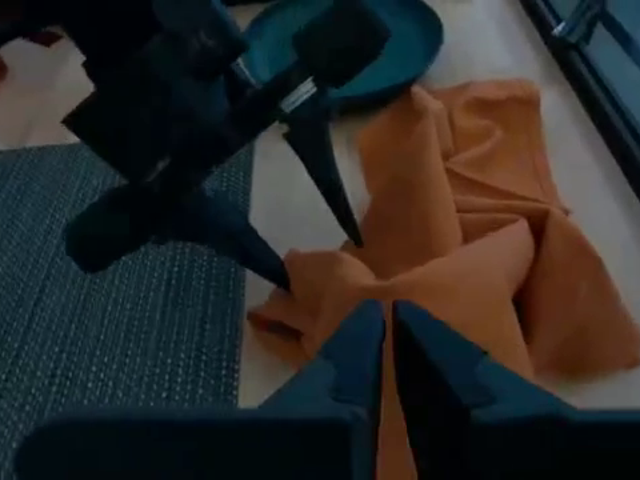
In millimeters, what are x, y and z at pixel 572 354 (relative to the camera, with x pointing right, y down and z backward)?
(154, 70, -254)

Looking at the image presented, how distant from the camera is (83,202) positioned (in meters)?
0.39

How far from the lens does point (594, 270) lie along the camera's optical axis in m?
0.25

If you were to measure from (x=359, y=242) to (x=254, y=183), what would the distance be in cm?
15.2

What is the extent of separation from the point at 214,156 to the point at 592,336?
0.24 metres

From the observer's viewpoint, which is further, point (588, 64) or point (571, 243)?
point (588, 64)

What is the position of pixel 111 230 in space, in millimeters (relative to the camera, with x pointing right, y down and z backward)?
(-102, -5, -217)

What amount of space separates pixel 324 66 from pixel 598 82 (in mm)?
338

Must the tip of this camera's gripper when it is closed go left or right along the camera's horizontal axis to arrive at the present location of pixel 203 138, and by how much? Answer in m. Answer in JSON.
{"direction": "left", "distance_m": 0.068}

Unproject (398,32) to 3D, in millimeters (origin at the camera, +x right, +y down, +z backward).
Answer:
(87, -231, -478)

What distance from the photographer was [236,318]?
30.2 cm

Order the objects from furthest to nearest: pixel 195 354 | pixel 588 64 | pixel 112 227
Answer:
pixel 588 64, pixel 195 354, pixel 112 227

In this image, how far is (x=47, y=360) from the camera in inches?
11.76

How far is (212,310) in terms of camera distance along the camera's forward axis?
1.011 ft

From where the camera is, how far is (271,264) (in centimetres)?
25.2

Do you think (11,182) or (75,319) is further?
(11,182)

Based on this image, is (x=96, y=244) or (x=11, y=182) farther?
(x=11, y=182)

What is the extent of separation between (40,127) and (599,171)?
0.53 metres

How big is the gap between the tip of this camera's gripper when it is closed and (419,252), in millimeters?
161

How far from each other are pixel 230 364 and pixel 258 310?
0.04m

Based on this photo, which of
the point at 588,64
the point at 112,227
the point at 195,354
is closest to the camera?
the point at 112,227

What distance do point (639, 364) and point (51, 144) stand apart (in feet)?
1.72

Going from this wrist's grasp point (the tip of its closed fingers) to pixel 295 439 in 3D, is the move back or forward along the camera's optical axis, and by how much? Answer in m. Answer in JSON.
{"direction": "back", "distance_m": 0.073}

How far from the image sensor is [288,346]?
0.28 m

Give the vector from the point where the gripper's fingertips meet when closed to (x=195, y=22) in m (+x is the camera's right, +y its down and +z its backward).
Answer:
(-0.067, -0.107, -0.068)

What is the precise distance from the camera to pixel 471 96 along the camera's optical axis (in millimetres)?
381

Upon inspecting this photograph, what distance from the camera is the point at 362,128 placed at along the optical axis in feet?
1.31
